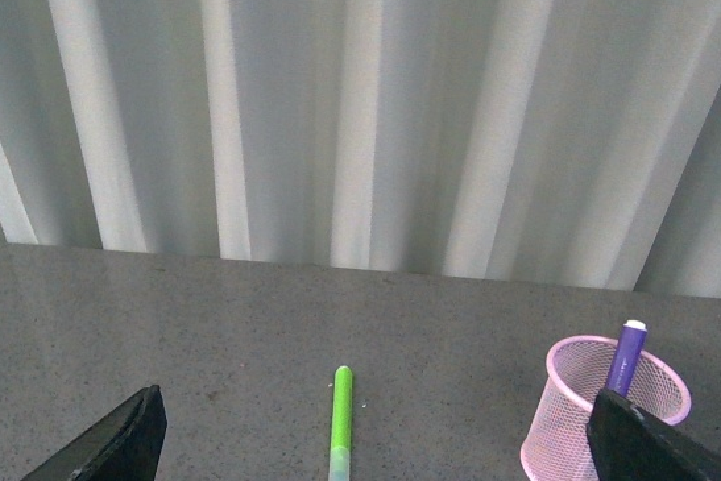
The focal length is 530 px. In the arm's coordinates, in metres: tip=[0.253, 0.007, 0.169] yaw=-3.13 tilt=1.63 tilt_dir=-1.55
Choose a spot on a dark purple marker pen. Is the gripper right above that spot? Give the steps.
Dark purple marker pen: pixel (630, 344)
Going straight down, the gripper lands: below the picture
Gap right in the picture ≈ 0.212 m
Gap up in the picture ≈ 0.236 m
Picture right, in the arm's axes = (cos(yaw), sin(yaw)) = (cos(-3.13), sin(-3.13)) = (-1.000, -0.012)
Picture up, in the arm's axes = (-sin(yaw), cos(yaw)) = (0.012, -1.000)
Move = gap right × picture right + gap up × picture up = 0.212 × (-1.000, -0.012) + 0.236 × (0.012, -1.000) = (-0.209, -0.239) m
Target = tip + move = (0.253, 0.007) + (-0.209, -0.239) = (0.044, -0.232) m
Length of the move = √((-0.209)² + (-0.239)²) = 0.317 m
Lined up (within 0.02 m)? 0.317 ≥ 0.02, so no
